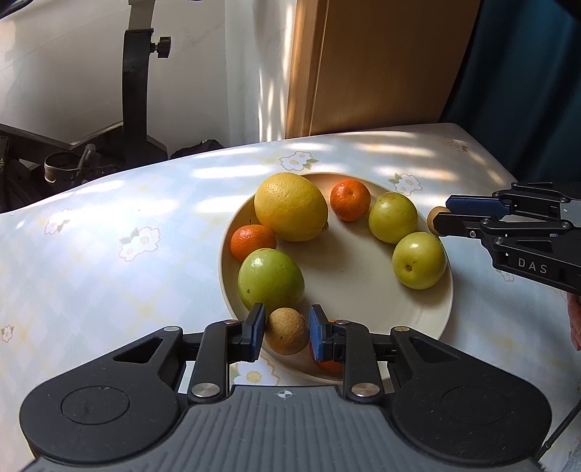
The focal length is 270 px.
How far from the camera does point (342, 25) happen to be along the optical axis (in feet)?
0.822

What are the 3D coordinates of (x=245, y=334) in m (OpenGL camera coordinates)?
(-0.017, -0.037, -0.109)

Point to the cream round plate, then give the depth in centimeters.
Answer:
[348, 269], 22.9 centimeters

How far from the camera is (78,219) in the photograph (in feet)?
0.805

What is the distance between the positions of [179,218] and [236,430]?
0.784 feet

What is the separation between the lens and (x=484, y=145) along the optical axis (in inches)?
17.30

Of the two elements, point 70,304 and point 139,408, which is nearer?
point 139,408

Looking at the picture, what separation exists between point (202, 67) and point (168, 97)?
15.1 centimetres

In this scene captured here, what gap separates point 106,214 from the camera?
0.828ft

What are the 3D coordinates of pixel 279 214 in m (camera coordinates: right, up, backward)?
(-0.005, 0.024, -0.208)

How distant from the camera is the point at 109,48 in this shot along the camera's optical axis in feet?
1.689

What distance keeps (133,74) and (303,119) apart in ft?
1.328

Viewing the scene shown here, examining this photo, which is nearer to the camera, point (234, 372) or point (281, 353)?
point (281, 353)

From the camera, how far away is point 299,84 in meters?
0.340

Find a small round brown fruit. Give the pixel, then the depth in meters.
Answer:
[285,331], 0.140 meters

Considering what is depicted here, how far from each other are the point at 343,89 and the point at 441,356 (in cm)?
37.4

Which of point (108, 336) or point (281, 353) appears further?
point (108, 336)

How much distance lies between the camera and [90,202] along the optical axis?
0.262m

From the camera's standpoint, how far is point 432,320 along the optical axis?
0.191m
